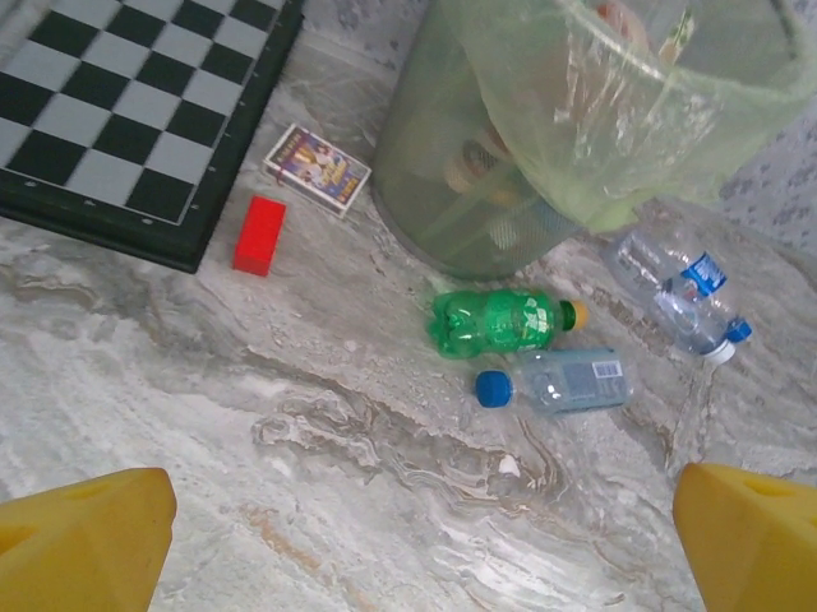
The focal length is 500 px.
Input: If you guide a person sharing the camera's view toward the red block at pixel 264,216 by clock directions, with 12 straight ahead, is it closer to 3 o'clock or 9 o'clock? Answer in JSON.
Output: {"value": "9 o'clock"}
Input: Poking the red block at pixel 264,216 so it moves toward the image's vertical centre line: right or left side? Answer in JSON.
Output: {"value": "left"}
